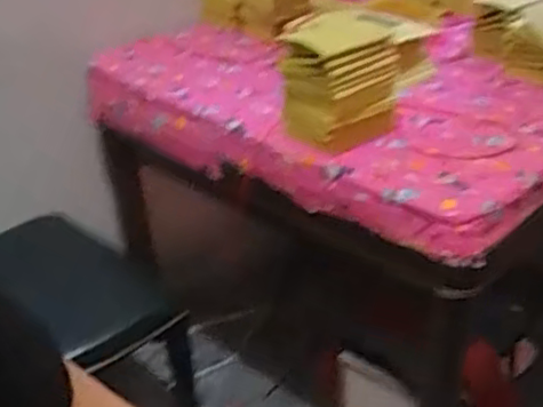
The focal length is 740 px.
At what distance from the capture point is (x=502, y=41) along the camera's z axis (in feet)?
5.09

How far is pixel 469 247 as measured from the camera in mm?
1054

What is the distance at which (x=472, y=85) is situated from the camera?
152.2 cm

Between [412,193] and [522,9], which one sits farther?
[522,9]

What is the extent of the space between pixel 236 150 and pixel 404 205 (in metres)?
0.37

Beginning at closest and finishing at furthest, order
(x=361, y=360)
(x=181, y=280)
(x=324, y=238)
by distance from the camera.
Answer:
(x=324, y=238), (x=361, y=360), (x=181, y=280)

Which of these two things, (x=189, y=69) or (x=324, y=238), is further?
(x=189, y=69)

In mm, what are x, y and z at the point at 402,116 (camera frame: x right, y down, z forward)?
(247, -165, 1364)

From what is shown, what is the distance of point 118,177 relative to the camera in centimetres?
204.3

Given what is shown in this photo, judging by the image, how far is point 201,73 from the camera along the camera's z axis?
161.9 cm

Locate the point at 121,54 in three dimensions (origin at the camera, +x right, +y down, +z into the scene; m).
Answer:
(-0.351, -0.354, 1.787)

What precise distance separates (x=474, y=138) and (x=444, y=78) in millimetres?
319

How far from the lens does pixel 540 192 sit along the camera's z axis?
3.698 ft

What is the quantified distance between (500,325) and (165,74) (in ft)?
2.90

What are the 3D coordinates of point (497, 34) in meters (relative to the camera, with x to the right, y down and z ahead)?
(0.487, -0.364, 1.542)

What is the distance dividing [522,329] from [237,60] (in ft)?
2.83

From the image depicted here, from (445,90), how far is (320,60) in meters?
0.45

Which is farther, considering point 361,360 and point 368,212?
point 361,360

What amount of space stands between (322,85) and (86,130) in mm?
1035

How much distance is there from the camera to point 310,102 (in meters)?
1.22

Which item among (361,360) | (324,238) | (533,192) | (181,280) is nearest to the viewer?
(533,192)

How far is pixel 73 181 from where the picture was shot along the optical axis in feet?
6.99

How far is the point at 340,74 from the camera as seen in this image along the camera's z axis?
117.6 centimetres
